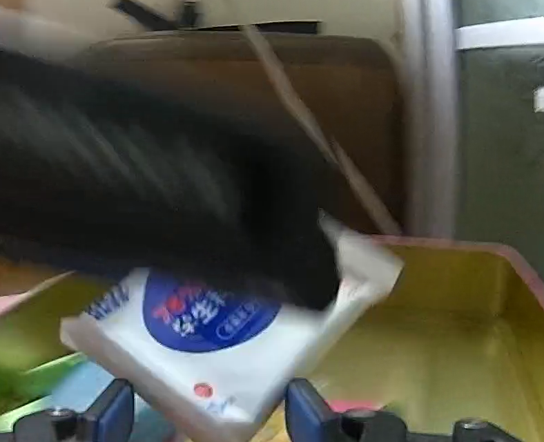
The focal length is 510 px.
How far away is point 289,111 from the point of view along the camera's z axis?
53.0 centimetres

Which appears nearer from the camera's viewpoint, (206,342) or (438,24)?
(206,342)

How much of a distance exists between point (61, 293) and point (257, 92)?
0.301m

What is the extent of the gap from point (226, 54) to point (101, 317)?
16.33 inches

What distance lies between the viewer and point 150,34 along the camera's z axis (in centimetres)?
50.0

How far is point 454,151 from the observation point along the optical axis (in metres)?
0.532

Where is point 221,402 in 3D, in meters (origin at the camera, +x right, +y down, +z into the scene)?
(-0.013, 0.048, 0.129)

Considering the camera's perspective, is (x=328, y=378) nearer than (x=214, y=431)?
No

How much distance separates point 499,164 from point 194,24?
13.32 inches

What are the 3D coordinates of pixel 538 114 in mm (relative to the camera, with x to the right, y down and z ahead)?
(236, -96, 406)

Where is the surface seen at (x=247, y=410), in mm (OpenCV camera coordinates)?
(-6, 49, 129)

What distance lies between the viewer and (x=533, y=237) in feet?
1.418

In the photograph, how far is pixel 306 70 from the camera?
0.531 metres

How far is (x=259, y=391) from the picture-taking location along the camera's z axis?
0.434ft

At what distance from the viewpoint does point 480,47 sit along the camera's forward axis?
46.7cm

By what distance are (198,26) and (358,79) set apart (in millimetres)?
181

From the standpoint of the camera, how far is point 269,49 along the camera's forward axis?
1.705ft

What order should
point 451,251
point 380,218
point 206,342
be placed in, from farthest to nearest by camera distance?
point 380,218, point 451,251, point 206,342

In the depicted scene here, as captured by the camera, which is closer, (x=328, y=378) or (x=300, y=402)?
(x=300, y=402)

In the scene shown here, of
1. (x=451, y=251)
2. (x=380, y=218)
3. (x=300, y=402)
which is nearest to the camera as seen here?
(x=300, y=402)

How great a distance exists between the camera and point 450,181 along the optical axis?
546 mm

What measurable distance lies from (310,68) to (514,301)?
316mm

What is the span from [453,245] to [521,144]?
0.438 ft
